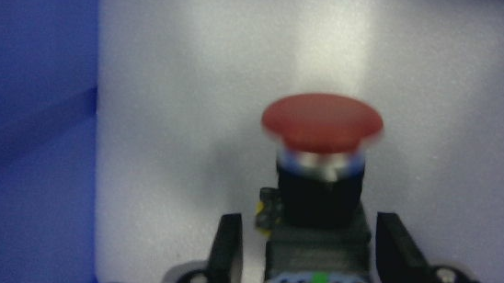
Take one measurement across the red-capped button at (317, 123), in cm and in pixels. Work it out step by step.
Actual size: about 4.4 cm
Edges: (262, 123), (383, 123)
Size in the image = 383 - 262 = 121 px
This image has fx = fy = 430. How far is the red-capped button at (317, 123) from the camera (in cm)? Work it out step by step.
Depth = focal length * actual size / size in the image = 430 * 4.4 / 121 = 15.6 cm
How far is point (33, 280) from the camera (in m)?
0.14
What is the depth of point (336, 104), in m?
0.16
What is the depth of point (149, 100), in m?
0.16
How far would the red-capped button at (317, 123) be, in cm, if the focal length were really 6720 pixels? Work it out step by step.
Depth = focal length * actual size / size in the image = 6720 * 4.4 / 121 = 244.4 cm
